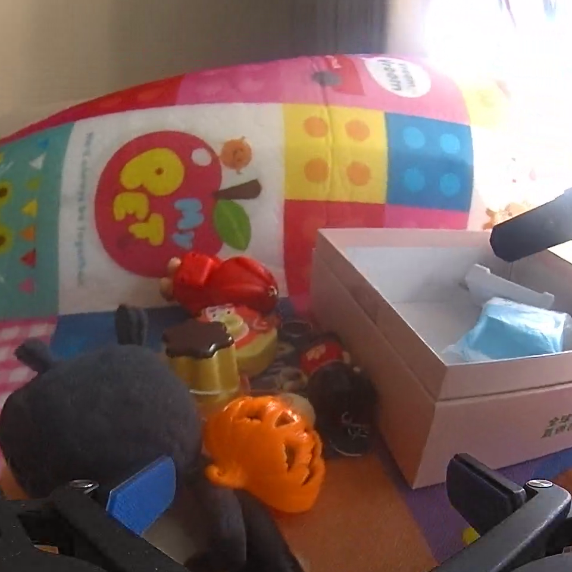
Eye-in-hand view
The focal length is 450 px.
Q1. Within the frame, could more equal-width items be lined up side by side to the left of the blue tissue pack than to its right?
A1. Yes

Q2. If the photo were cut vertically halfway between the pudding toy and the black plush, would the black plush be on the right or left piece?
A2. Left

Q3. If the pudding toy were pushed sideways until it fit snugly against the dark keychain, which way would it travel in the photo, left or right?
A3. Right

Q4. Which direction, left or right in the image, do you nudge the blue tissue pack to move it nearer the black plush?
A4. Left

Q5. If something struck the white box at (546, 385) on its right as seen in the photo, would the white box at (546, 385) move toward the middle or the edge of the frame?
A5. The middle

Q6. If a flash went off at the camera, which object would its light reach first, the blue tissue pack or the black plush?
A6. The black plush

